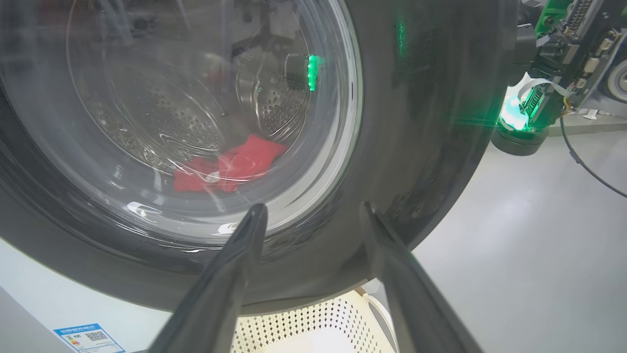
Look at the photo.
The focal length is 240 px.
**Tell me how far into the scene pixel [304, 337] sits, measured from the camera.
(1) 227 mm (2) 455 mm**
2

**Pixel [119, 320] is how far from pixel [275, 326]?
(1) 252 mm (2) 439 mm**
1

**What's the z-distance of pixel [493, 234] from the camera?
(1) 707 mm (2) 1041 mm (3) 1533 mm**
1

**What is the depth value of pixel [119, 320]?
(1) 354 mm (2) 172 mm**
1

